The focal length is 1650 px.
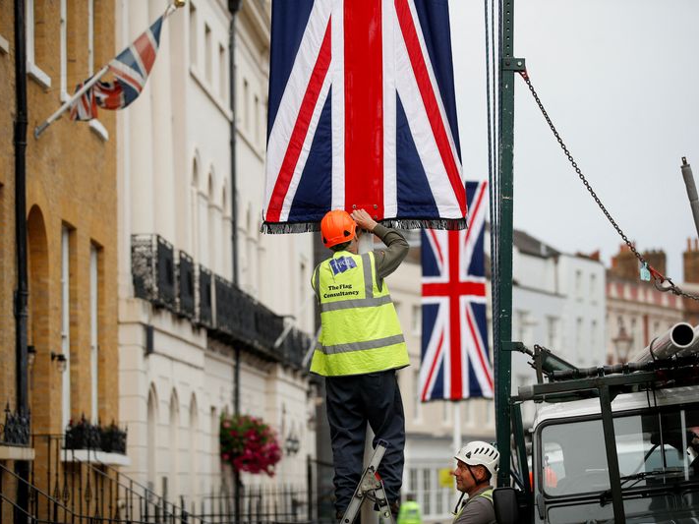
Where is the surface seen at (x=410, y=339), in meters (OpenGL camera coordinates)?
(2.76, -3.52, -74.87)

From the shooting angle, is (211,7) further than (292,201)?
Yes

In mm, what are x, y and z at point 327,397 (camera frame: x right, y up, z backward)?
(-131, -820, -9992)

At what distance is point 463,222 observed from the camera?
1118 centimetres

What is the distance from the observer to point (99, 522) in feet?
64.4

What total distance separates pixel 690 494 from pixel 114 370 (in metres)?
15.2

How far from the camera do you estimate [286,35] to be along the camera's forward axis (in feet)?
37.8

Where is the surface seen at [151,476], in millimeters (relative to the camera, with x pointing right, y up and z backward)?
(-3234, -3508, -27069)

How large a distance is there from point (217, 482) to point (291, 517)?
571 centimetres

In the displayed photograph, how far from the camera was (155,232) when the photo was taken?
28241 millimetres

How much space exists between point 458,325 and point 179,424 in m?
8.39

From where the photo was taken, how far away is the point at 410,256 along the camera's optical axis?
77.2m

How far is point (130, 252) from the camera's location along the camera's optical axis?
85.7ft

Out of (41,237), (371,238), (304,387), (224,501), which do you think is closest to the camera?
(371,238)

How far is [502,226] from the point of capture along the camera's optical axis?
34.9 feet

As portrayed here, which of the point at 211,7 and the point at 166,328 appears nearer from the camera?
the point at 166,328

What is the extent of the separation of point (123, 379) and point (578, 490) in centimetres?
1571

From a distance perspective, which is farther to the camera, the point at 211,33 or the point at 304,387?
the point at 304,387

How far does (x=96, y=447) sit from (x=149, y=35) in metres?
5.62

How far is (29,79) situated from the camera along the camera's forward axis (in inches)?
774

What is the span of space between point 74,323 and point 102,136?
295 centimetres

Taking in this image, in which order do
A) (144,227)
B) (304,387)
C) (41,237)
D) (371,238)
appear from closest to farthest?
(371,238)
(41,237)
(144,227)
(304,387)

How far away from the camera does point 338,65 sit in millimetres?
11547
